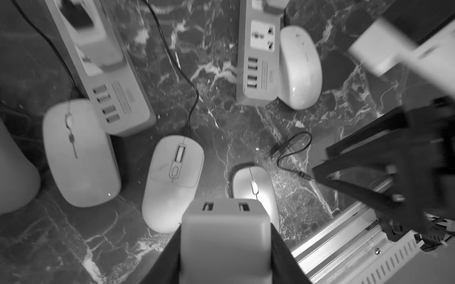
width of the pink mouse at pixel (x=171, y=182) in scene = 2.2 inches
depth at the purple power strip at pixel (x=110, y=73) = 6.7 inches
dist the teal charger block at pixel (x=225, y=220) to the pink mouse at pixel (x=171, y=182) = 4.6 inches
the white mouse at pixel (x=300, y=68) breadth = 2.4 inches
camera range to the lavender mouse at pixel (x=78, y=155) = 6.5 inches
